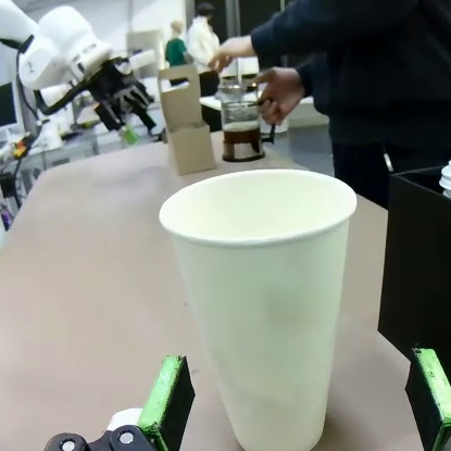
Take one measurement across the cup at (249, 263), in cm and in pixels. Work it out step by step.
Actual size ≈ 14.1 cm
Edge pixels: (228, 413), (263, 169)
Apparent size = sqrt((263 - 228)^2 + (413 - 169)^2) = 246 px
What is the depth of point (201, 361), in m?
0.316
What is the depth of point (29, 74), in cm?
60.9
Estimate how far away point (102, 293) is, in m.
0.414
